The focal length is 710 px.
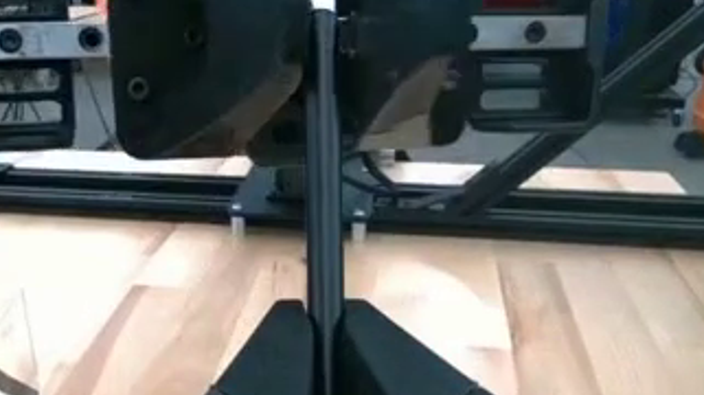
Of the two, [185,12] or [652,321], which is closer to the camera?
[185,12]

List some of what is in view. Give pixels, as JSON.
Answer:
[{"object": "thin dark makeup brush", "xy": [316, 231]}]

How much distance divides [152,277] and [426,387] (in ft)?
1.634

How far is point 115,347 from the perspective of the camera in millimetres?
455

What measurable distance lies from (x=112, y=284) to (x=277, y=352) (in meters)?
0.483

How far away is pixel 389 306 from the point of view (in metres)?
0.519

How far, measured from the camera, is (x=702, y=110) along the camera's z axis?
3.426 meters

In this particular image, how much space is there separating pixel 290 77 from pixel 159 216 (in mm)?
554

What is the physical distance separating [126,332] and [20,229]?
0.219 meters

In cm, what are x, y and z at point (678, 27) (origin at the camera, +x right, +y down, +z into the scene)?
(23.7, -12.4, 55.7)

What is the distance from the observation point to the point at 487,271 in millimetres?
573

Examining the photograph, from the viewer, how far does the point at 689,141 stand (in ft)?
11.262

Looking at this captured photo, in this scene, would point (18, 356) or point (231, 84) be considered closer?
point (231, 84)

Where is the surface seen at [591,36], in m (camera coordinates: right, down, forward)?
(0.066, -0.045, 0.210)

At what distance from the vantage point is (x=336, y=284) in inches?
4.02

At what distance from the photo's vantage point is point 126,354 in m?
0.450

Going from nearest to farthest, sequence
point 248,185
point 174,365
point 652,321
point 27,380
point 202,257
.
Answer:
point 27,380
point 174,365
point 652,321
point 202,257
point 248,185

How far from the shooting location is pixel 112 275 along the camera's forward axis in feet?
1.793
